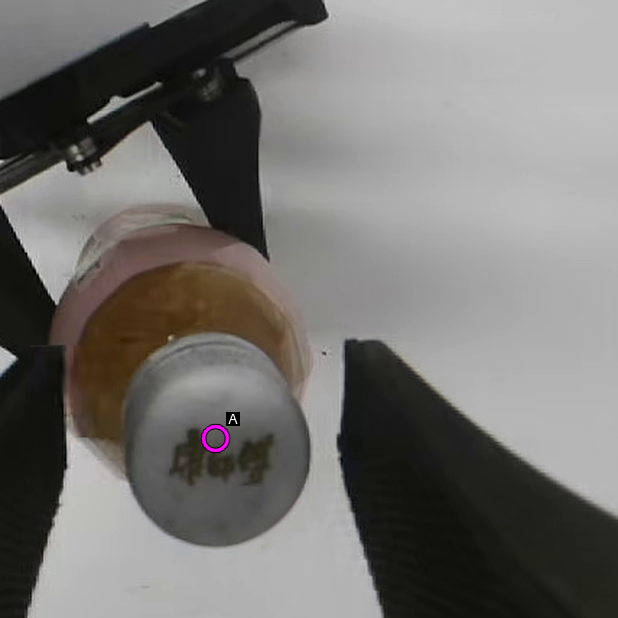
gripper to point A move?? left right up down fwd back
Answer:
Right: 0.1 cm, then down: 0.2 cm, then back: 0.8 cm.
